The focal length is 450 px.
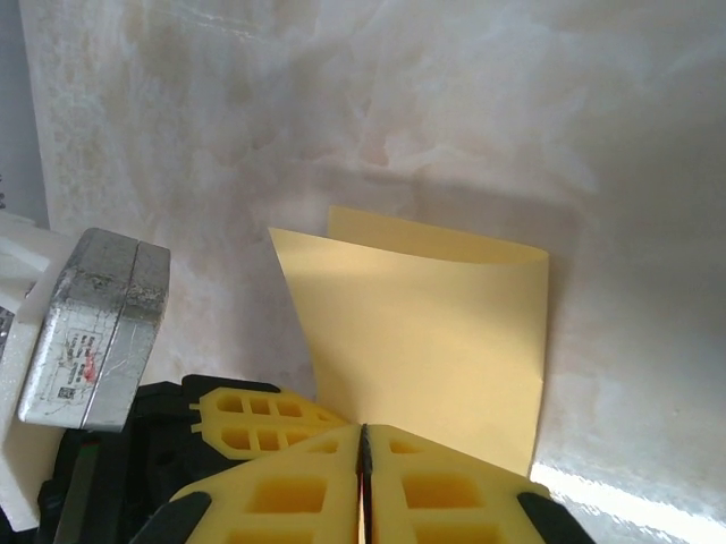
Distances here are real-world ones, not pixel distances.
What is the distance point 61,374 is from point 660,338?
0.140m

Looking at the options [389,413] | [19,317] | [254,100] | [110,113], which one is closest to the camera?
[19,317]

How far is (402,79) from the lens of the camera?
0.146 metres

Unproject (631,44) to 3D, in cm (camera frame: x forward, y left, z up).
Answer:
(10.0, -6.1, 5.3)

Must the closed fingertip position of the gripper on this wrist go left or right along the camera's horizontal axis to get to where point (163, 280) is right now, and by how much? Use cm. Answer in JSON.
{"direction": "left", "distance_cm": 5.2}

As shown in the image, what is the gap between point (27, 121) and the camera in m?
0.578

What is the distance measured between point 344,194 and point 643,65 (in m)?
0.103

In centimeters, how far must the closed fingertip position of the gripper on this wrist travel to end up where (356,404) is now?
8.8

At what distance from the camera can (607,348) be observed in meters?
0.111

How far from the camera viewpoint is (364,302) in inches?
6.66

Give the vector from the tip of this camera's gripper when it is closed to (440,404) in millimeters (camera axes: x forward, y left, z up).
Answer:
(57, -25, -8)

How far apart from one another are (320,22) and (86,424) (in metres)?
0.156

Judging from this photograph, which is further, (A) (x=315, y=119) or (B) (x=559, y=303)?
(A) (x=315, y=119)

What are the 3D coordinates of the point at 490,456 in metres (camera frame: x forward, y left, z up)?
(0.139, -0.040, -0.056)

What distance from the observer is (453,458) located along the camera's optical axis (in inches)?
2.87

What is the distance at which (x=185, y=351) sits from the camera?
0.299 meters

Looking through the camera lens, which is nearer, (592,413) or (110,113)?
(592,413)

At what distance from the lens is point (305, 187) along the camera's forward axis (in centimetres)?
18.8

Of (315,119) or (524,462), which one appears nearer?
(524,462)

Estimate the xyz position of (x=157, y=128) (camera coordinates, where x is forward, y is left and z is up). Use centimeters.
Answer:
(28.9, 13.5, 9.7)

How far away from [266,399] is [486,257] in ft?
0.339

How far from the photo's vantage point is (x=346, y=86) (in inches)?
6.47

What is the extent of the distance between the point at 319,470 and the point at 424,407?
0.299 ft

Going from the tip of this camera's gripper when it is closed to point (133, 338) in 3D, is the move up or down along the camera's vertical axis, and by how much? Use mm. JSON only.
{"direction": "up", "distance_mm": 21}

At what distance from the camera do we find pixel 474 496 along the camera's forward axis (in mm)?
65

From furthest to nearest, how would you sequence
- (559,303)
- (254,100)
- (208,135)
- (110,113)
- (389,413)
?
(110,113)
(208,135)
(254,100)
(389,413)
(559,303)

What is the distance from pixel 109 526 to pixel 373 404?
93 millimetres
